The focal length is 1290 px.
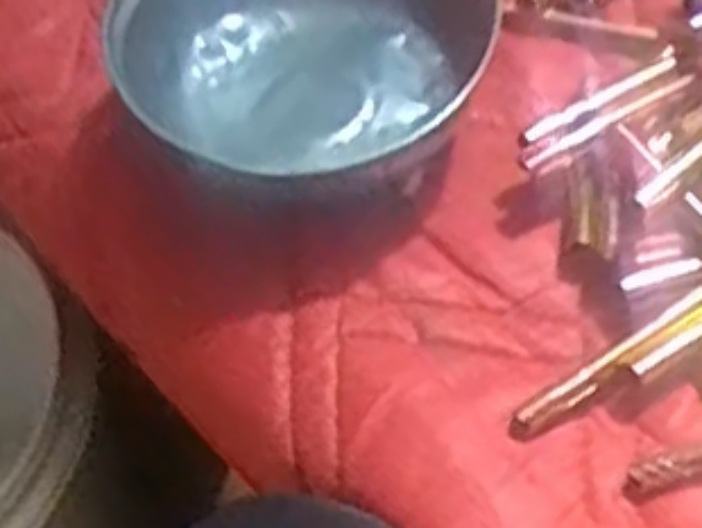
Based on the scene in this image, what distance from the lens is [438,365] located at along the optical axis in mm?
444

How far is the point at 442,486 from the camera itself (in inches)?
16.11

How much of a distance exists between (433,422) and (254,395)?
6.9cm

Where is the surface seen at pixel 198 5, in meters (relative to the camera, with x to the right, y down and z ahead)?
(-0.059, -0.100, 0.526)

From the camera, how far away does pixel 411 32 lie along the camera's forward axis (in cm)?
52.6

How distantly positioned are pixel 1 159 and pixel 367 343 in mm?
213

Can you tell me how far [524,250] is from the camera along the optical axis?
1.539 feet

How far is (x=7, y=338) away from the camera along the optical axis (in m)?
0.958

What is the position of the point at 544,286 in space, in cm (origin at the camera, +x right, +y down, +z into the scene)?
(7.0, 0.8, 46.4)

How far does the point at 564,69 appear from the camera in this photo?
1.693 feet

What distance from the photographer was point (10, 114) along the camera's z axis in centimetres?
57.3

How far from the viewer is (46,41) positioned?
58.8cm

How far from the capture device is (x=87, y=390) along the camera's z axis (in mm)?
671

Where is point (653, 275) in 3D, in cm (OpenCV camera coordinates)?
(10.5, 0.4, 44.1)
